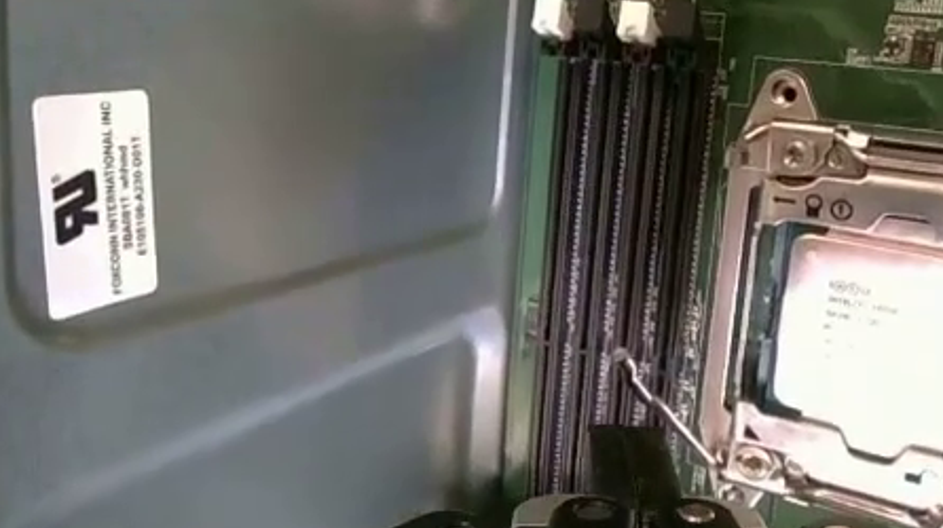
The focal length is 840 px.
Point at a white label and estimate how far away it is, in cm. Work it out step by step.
Location: (94, 167)
Edge pixels: (89, 93), (105, 304)
Apparent size = sqrt((105 - 89)**2 + (304 - 93)**2) = 212 px
True size ~ 2.9 cm
Distance from the camera = focal length * true size / apparent size = 840 * 2.9 / 212 = 11.5 cm
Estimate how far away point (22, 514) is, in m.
0.11
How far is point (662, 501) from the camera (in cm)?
12.2
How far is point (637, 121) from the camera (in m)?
0.19
